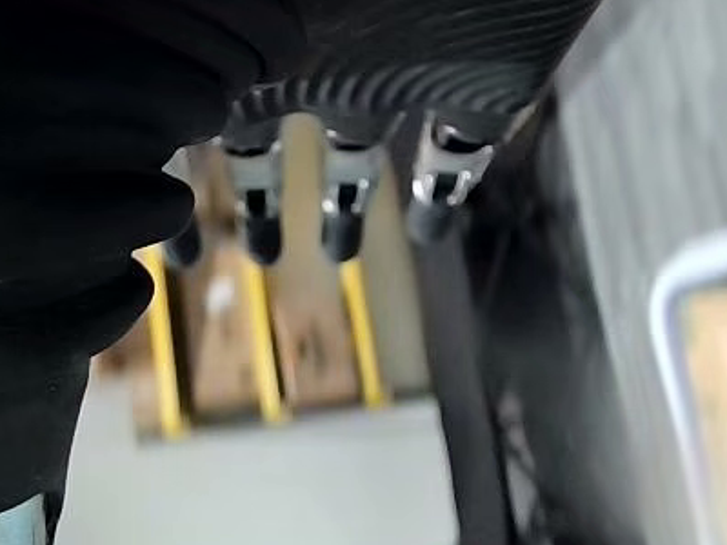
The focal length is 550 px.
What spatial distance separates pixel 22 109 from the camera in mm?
47

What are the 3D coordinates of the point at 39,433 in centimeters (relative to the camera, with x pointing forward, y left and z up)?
(7.0, 4.6, -2.3)

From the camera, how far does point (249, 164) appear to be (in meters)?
0.139

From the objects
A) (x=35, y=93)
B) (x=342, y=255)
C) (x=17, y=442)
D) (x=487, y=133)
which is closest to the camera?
(x=35, y=93)

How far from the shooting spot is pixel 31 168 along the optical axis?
0.168 ft

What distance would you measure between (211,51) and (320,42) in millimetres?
22

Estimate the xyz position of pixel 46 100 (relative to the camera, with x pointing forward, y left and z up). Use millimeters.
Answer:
(48, 29, 16)

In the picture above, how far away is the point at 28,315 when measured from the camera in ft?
0.199

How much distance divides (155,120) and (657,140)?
1.430 meters

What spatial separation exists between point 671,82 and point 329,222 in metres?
1.296

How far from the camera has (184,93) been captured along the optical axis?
6.0cm

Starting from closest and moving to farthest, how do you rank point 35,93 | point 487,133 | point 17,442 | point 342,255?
point 35,93
point 17,442
point 487,133
point 342,255

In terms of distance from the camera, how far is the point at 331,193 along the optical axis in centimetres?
16.0

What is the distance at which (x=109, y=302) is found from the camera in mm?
70

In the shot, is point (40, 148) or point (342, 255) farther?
point (342, 255)

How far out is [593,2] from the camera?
0.085m

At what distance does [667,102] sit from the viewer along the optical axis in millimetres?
1277

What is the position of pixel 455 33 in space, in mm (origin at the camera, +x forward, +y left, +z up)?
(83, -12, 32)

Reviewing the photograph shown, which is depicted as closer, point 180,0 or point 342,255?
point 180,0

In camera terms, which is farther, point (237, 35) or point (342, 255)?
point (342, 255)

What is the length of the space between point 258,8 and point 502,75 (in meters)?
0.049

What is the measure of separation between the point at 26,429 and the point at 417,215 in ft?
0.391

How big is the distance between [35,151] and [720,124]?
4.306 feet
